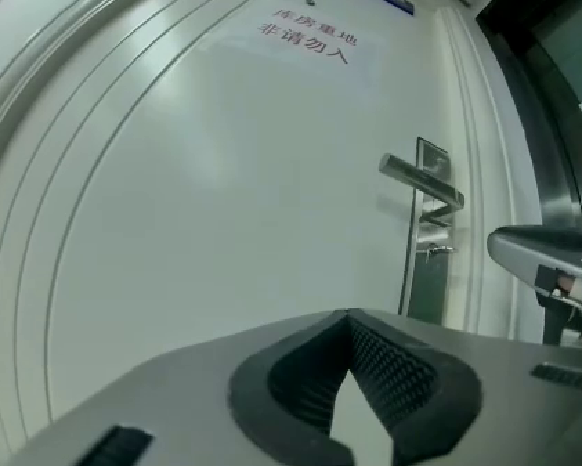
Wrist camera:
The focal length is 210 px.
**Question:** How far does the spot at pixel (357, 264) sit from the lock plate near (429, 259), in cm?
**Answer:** 10.6 cm

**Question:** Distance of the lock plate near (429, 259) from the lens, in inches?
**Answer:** 9.6 in

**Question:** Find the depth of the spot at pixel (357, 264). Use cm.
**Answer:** 24.4 cm

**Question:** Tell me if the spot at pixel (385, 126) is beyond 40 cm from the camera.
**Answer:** no

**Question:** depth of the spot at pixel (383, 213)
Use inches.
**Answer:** 10.2 in

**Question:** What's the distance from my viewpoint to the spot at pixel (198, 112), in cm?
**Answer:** 25.8 cm

